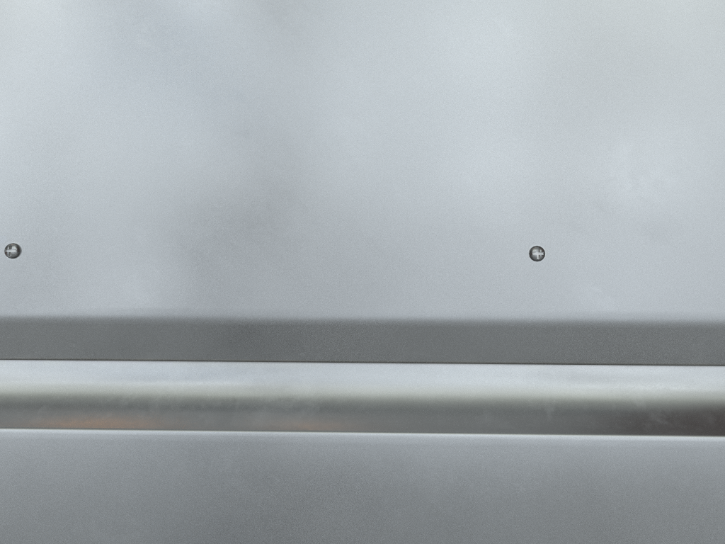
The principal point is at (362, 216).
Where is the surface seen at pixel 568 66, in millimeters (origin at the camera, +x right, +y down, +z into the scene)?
(114, -82, 346)

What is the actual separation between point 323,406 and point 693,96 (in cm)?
26

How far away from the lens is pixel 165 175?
1.13 feet

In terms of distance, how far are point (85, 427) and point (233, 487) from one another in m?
0.08

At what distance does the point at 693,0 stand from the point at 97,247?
0.36 m

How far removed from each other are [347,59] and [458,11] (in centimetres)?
7

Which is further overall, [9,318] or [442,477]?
[9,318]

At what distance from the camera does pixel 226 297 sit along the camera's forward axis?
0.34 meters

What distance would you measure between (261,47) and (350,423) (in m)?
0.21

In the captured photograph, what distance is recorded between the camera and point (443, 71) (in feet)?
1.14

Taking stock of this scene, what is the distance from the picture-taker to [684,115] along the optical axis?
0.34 m

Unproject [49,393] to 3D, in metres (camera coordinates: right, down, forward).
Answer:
(-0.17, 0.10, 0.34)

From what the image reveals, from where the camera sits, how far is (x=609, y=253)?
335 mm

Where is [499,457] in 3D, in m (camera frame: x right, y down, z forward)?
(0.07, 0.12, 0.32)

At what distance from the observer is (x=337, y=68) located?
13.7 inches

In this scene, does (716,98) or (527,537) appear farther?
(716,98)

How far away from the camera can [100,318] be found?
0.34m

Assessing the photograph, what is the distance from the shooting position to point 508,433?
1.04 feet

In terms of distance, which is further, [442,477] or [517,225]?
[517,225]

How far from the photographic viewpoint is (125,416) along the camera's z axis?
33 centimetres

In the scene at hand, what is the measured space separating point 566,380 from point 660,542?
87 mm
